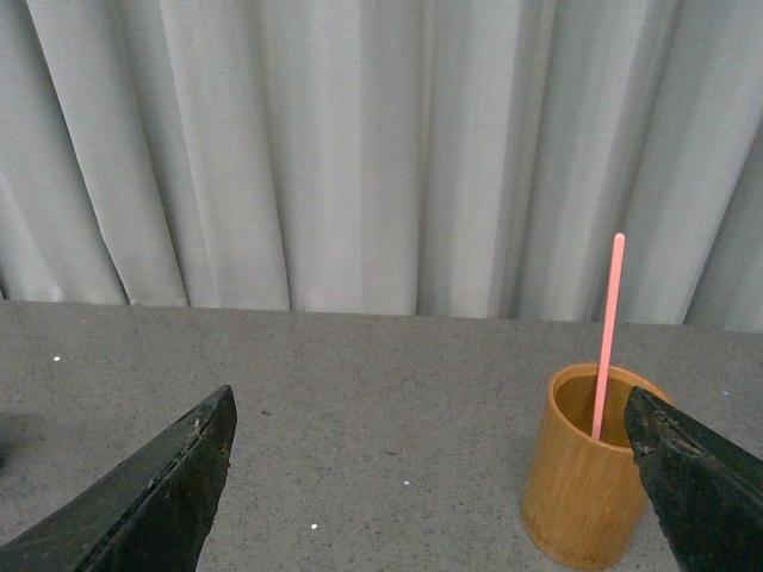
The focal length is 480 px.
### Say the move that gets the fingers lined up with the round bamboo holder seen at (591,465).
12.2 centimeters to the right and 17.1 centimeters down to line up with the round bamboo holder seen at (591,465).

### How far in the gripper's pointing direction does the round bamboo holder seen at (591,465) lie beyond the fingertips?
About 12.5 centimeters along the axis.

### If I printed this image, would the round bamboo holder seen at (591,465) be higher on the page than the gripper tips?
No.

